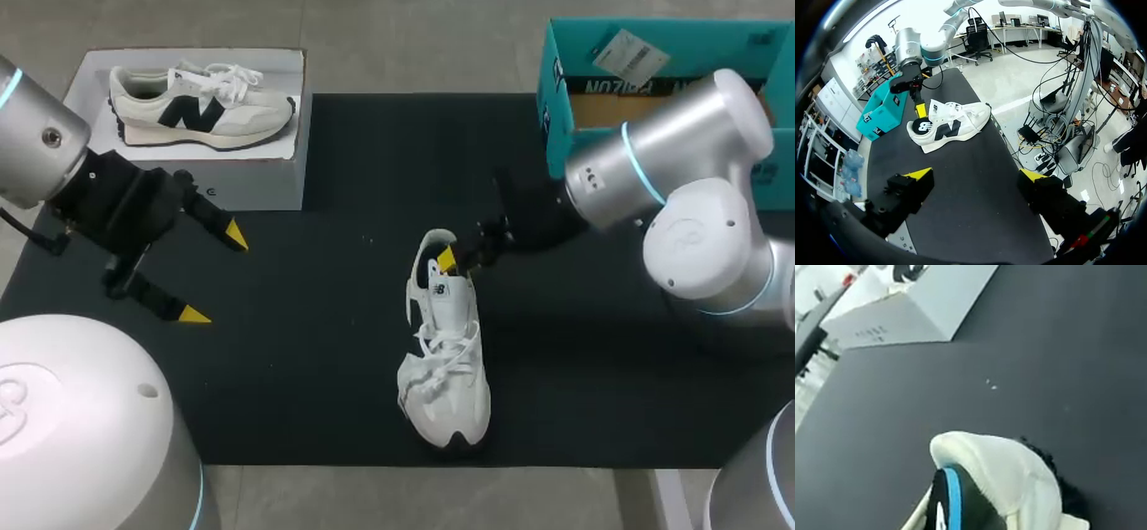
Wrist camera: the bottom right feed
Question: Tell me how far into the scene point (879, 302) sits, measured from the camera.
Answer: About 35.5 cm.

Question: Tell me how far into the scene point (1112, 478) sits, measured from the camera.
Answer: About 17.2 cm.

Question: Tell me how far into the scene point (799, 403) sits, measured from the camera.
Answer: About 272.8 cm.

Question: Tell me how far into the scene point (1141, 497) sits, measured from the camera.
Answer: About 15.3 cm.

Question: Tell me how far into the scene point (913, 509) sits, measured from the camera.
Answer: About 24.6 cm.

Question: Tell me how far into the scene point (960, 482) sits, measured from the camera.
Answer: About 11.2 cm.

